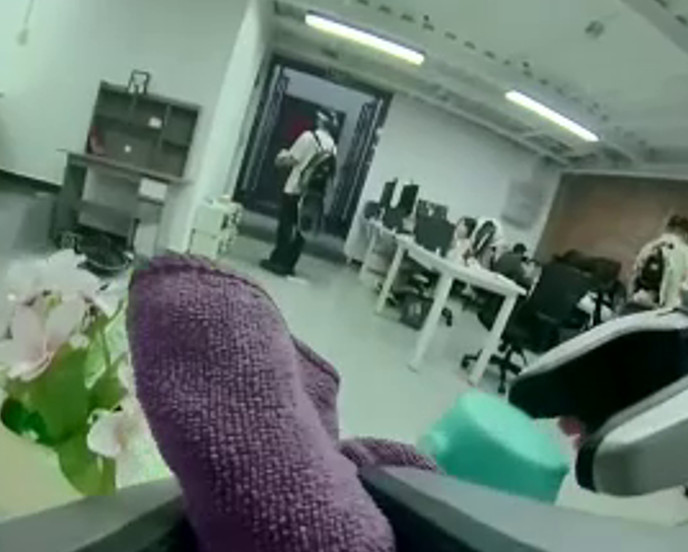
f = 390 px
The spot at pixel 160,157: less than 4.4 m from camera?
yep
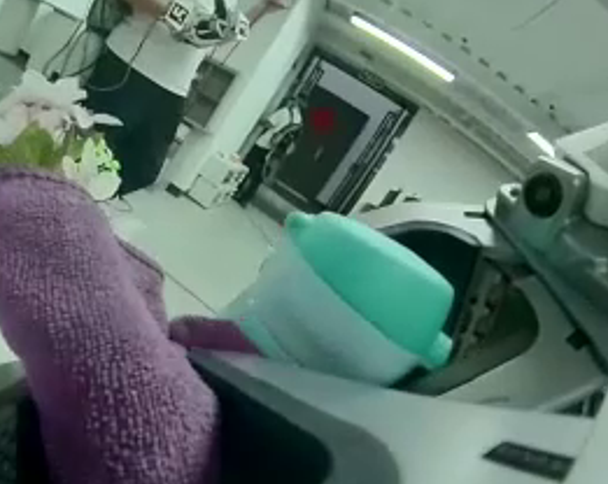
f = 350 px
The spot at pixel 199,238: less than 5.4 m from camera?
yep
